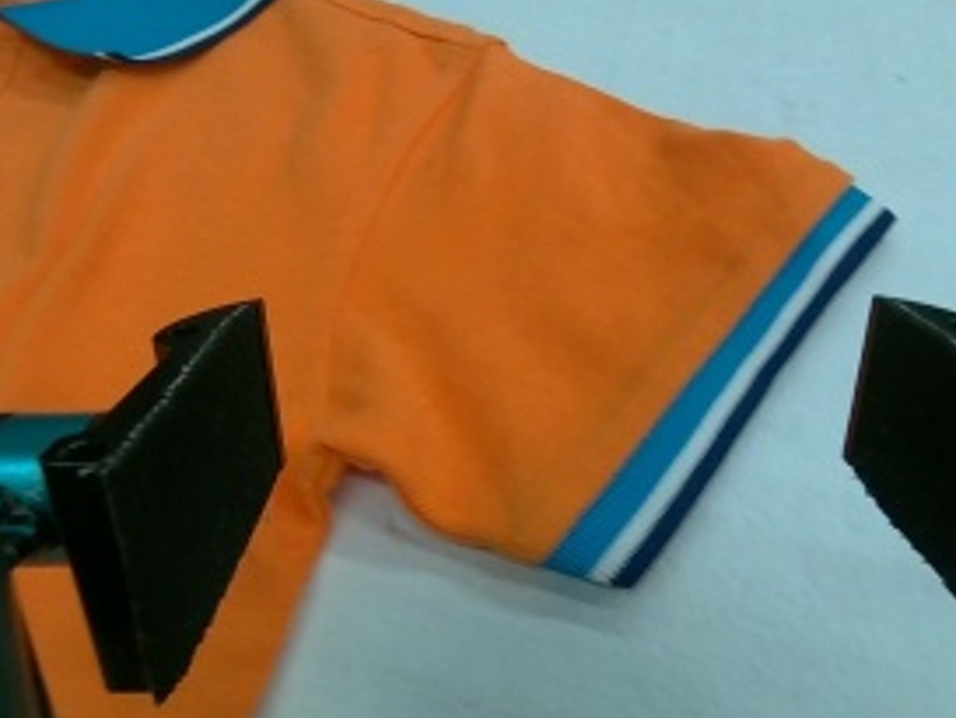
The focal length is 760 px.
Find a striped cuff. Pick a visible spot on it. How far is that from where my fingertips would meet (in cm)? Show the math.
Where the fingertips would meet: at (563, 429), depth ≈ 11.2 cm
Striped cuff: at (621, 534), depth ≈ 15.5 cm
Forward = object depth - fingertip depth = 15.5 - 11.2 = 4.3 cm
Right of the fingertips ≈ 1.5 cm
Down from the fingertips ≈ 2.4 cm
Distance = sqrt(forward^2 + right^2 + down^2) = sqrt(4.3^2 + 1.5^2 + 2.4^2) = 5.1 cm
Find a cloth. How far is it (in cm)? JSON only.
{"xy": [544, 264], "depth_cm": 20.9}
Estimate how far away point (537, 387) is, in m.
0.18
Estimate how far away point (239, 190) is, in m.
0.23
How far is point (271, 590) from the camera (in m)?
0.16
